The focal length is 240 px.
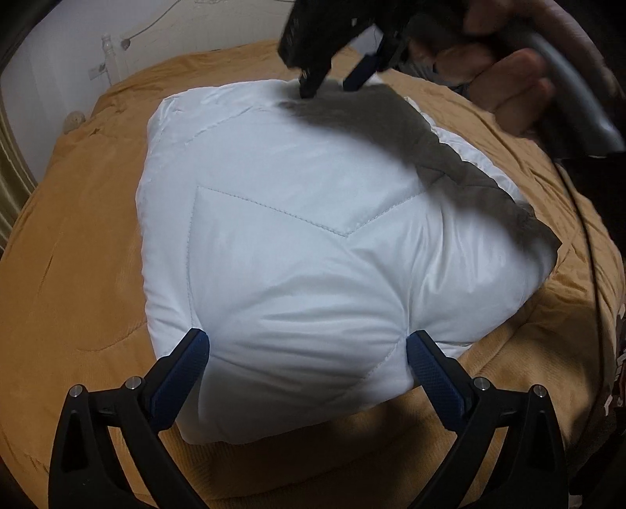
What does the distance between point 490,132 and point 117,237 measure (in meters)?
0.767

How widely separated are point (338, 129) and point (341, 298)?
0.393 ft

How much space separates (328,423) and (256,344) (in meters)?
0.083

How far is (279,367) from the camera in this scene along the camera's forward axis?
0.311 ft

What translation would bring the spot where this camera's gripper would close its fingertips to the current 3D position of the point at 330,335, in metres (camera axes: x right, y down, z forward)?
(0.010, -0.005, -0.034)

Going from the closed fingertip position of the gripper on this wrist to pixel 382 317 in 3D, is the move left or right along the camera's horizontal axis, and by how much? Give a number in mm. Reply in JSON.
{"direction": "right", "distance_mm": 34}

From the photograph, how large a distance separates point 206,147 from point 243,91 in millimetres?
93

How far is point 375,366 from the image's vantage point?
3.91 inches

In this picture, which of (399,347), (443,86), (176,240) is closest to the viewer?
(399,347)

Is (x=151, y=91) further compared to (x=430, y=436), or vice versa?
(x=151, y=91)

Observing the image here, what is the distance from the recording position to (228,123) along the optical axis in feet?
0.536

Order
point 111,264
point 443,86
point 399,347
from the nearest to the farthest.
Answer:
point 399,347
point 111,264
point 443,86

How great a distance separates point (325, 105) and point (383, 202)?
4.40 inches

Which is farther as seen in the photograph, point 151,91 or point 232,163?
point 151,91

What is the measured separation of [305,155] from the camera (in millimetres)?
139

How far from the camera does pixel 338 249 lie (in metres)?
0.108

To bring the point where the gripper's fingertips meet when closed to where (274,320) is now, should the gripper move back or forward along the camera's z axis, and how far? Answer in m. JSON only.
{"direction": "back", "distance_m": 0.032}

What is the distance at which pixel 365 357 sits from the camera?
9.8 cm

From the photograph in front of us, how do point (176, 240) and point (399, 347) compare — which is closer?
point (399, 347)

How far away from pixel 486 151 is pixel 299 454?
0.544m

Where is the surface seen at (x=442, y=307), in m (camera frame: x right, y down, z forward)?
(0.068, 0.023, 0.107)

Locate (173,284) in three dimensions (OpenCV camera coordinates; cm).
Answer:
(-7.4, 1.2, 12.0)

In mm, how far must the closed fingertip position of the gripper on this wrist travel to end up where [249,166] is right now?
100

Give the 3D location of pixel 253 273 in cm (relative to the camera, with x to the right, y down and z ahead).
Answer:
(-2.3, 0.5, 10.4)

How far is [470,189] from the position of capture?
0.403ft

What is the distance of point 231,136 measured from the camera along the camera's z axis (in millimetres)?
154

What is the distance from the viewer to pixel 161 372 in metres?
0.068
